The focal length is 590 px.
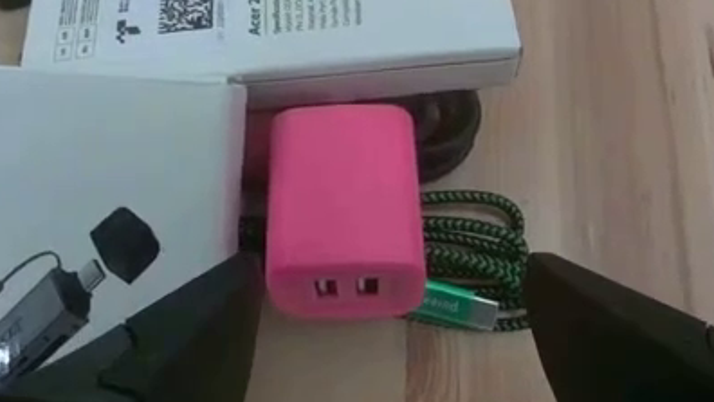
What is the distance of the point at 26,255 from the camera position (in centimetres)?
11.7

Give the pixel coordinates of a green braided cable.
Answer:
(471, 251)

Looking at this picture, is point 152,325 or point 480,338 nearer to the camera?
point 152,325

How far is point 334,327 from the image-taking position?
159mm

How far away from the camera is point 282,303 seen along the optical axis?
125mm

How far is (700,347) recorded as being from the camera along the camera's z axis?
0.232 feet

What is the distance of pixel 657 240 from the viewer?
6.53 inches

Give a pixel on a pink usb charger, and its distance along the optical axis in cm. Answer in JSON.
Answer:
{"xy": [341, 235], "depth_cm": 11.5}

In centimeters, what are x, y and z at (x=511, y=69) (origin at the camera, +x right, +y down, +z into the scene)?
(3.4, -2.9, 12.8)

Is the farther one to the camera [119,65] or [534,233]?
[534,233]

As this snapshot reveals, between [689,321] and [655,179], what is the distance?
10.3 centimetres

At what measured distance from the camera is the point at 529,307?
107 mm

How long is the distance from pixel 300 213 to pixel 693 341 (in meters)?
0.070

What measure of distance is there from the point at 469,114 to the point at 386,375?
0.072 m

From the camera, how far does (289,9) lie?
13.0cm

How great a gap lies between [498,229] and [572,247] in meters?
0.026

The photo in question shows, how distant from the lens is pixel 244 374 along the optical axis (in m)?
0.095

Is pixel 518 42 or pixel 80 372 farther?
pixel 518 42

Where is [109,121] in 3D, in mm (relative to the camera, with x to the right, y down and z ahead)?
(-50, -16, 115)
